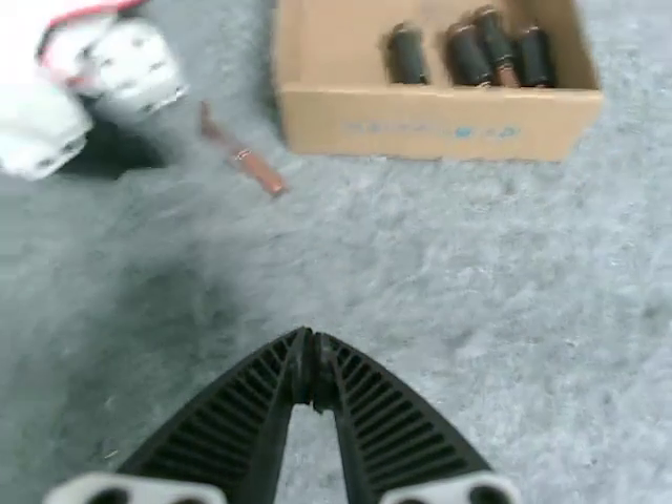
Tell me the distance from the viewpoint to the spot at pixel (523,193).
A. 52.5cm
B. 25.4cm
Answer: B
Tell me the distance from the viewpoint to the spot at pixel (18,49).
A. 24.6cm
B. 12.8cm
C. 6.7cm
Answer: B
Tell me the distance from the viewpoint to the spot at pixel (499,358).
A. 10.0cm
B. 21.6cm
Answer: B
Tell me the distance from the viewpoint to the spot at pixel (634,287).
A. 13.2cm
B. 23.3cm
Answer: B
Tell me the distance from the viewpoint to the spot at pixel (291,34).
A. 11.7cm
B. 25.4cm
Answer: B
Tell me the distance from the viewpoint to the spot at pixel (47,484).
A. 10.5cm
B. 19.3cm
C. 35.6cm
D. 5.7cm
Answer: B
